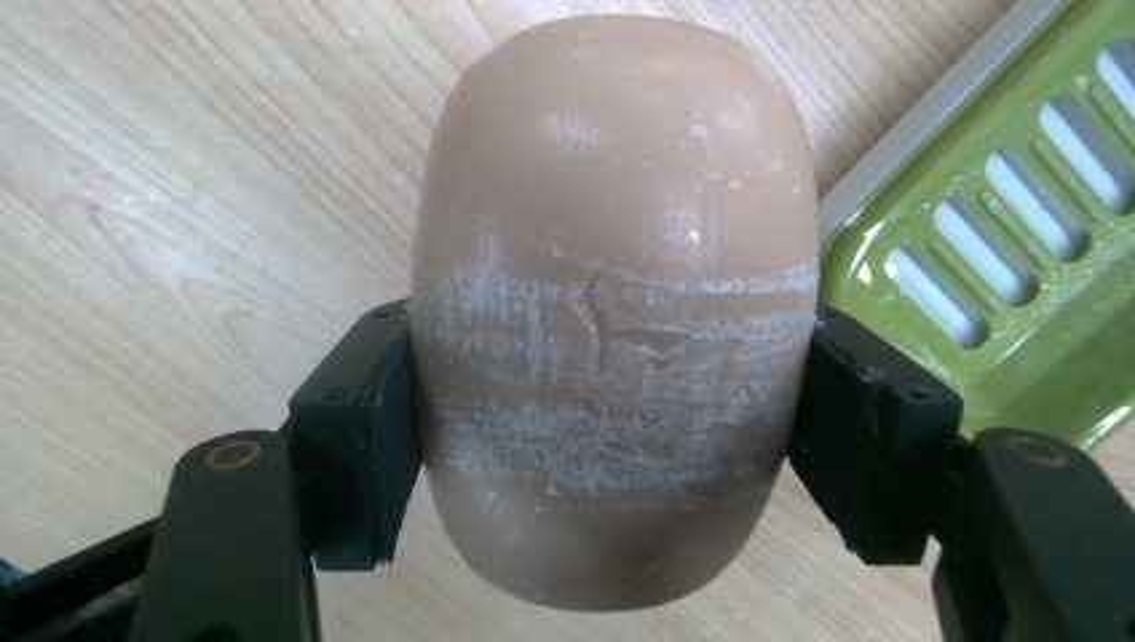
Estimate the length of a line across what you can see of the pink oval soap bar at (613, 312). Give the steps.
True span ≈ 5.6 cm
Opposite edges: (413, 312), (812, 312)
Span in the image = 812 - 413 = 399 px
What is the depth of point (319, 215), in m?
0.166
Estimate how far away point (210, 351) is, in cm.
17.8
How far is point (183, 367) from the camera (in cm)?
18.0
